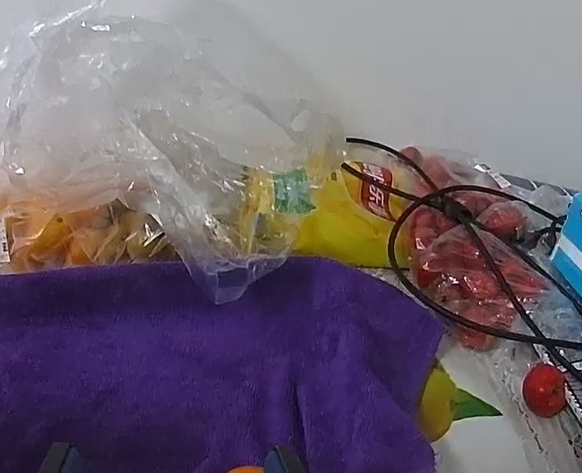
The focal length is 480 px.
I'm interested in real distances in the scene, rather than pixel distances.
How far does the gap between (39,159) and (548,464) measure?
0.354m

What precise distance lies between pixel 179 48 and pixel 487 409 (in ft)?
1.101

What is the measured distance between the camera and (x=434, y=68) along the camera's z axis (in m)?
0.402

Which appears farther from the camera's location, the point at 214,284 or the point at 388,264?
the point at 388,264

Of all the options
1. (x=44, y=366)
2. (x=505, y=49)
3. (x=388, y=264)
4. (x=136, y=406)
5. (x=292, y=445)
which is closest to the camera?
(x=292, y=445)

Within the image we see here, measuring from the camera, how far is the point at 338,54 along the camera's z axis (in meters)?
0.394

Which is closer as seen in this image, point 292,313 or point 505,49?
point 292,313

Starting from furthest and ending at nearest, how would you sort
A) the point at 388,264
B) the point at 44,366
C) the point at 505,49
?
the point at 505,49
the point at 388,264
the point at 44,366

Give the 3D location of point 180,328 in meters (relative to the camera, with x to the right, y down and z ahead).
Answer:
(-0.065, 0.054, 0.274)

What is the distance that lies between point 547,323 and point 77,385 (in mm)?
274

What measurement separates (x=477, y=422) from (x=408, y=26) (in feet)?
1.038

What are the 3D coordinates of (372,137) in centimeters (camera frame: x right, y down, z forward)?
(7.7, -9.1, 43.3)

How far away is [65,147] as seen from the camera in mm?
291

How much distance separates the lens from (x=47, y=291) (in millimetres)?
274

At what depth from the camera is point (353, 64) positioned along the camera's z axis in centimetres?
39.9

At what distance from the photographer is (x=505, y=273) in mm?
280

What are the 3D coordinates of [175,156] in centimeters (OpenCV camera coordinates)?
(-7.5, -5.5, 31.6)

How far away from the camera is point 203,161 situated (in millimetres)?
324

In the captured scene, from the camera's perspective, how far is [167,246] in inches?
12.56

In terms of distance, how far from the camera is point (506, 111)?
16.60 inches

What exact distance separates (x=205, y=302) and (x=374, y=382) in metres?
0.120

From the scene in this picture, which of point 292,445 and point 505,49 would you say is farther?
point 505,49

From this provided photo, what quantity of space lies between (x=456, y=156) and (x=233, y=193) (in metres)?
0.206
